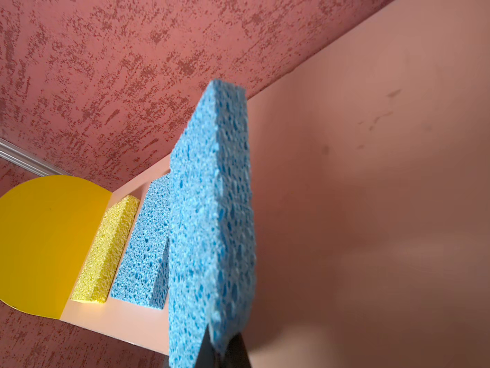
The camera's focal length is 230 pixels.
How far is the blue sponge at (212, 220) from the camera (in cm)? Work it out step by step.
Real size ≈ 9.4 cm
Edges: (212, 81), (212, 343)
Size in the image = 343 - 81 = 262 px
Depth = focal length · real size / size in the image = 230 · 9.4 / 262 = 8.3 cm
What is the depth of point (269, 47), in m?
0.299
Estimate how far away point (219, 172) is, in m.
0.088
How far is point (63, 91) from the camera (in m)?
0.422
